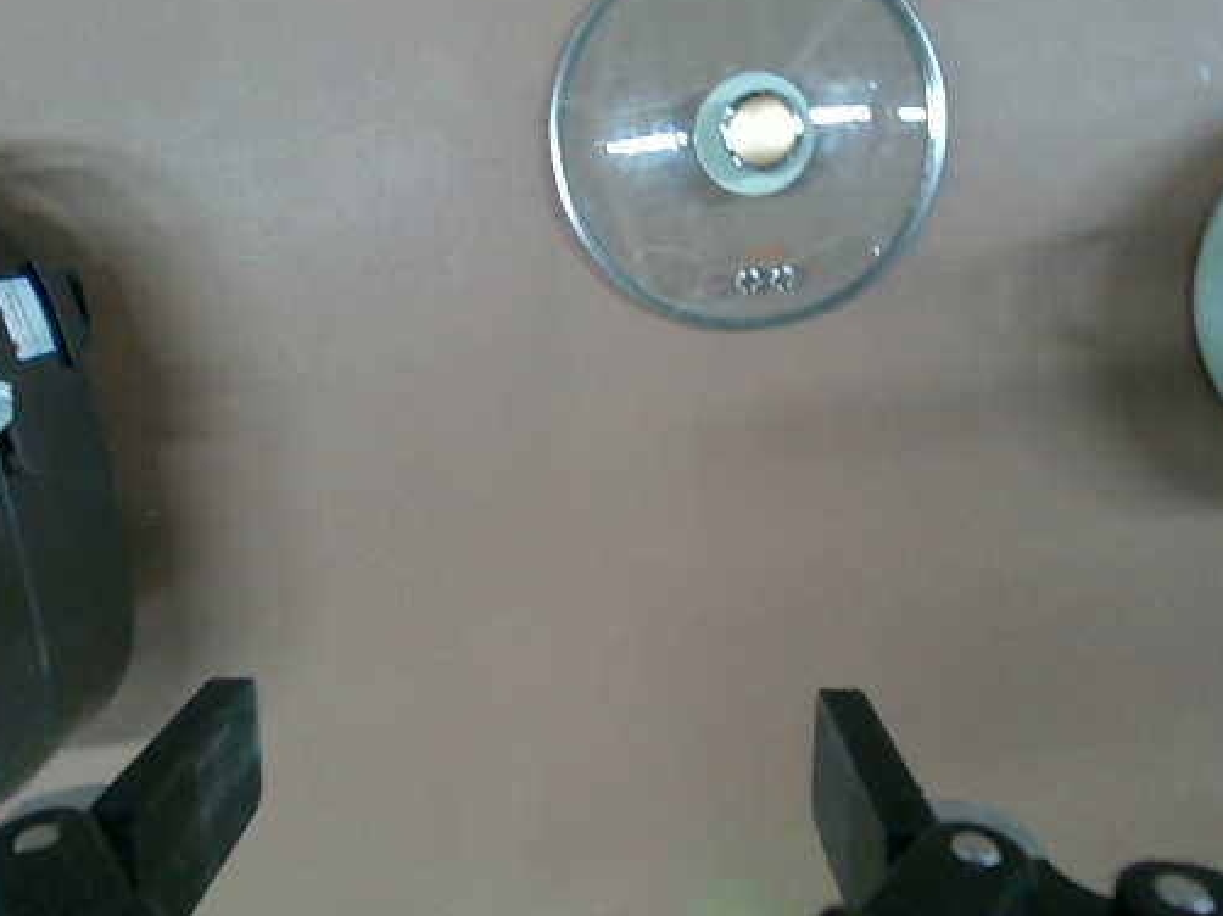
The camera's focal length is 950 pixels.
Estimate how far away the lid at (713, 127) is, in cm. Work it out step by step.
Actual size ≈ 24.0 cm
Endpoints: (551, 127), (944, 127)
Size in pixels = 944 - 551 = 393 px
Distance from the camera = focal length * actual size / size in pixels = 950 * 24.0 / 393 = 58.0 cm
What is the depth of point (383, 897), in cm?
68.0
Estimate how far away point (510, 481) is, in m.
0.624
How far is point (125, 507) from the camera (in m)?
0.629
